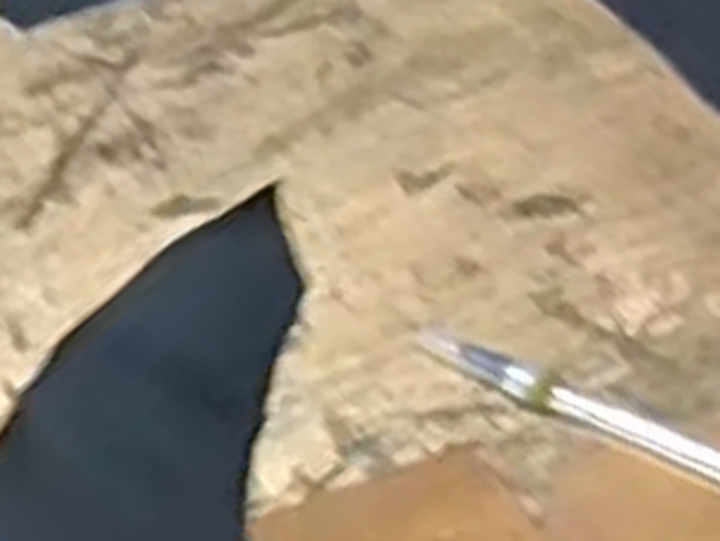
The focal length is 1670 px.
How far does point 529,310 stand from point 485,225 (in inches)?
1.50

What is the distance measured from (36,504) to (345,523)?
171 mm

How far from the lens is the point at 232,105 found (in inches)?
23.07

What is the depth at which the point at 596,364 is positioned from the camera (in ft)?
1.65

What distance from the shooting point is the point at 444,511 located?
477 millimetres

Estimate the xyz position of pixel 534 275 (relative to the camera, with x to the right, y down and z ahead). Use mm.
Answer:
(55, 1, 528)

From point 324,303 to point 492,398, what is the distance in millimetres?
65

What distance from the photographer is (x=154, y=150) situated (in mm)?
575

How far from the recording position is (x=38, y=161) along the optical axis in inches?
22.73

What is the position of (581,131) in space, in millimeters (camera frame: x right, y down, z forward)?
(75, -47, 561)

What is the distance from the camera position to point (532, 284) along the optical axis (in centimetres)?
52.6

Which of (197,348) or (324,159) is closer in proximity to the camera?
(197,348)

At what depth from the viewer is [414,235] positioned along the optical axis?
0.54m

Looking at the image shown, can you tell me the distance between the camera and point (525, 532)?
1.549 ft

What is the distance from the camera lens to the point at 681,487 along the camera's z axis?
47.5cm

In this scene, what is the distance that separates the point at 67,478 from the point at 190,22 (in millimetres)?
313

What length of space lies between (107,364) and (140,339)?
0.01 metres

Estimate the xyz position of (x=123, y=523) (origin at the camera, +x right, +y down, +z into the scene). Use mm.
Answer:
(-48, 51, 339)

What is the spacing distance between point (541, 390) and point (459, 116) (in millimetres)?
121

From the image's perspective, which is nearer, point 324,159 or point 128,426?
point 128,426
